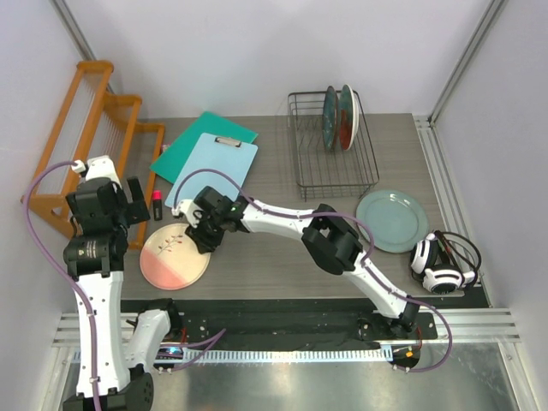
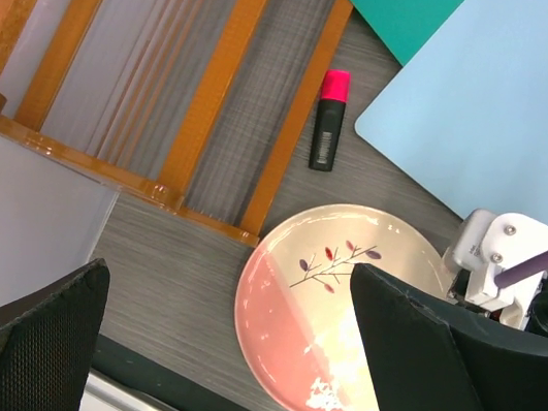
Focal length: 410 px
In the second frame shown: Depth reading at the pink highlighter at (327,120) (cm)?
Approximately 41.4 centimeters.
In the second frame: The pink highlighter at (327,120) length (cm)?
Approximately 10.8 centimeters.
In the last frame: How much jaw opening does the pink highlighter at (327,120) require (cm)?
Approximately 2.7 centimeters.
